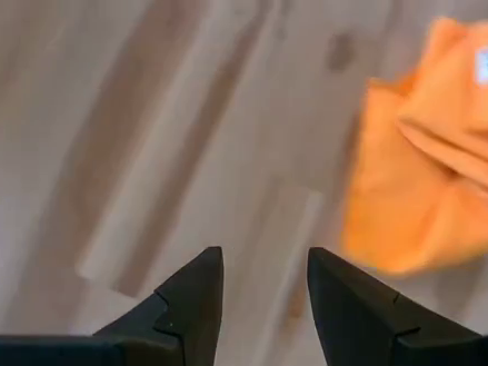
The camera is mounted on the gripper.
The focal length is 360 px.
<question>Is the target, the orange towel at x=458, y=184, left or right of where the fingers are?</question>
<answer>right</answer>
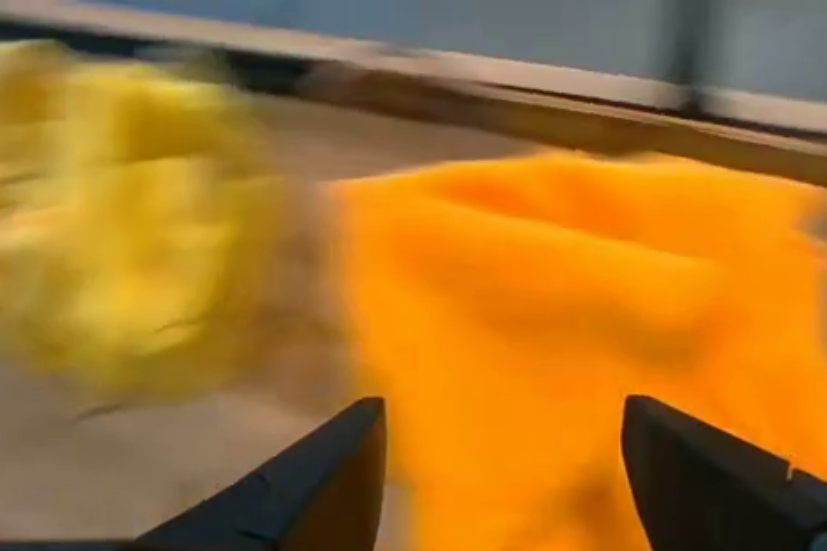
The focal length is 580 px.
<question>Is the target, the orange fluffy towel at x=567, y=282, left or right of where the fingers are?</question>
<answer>right</answer>
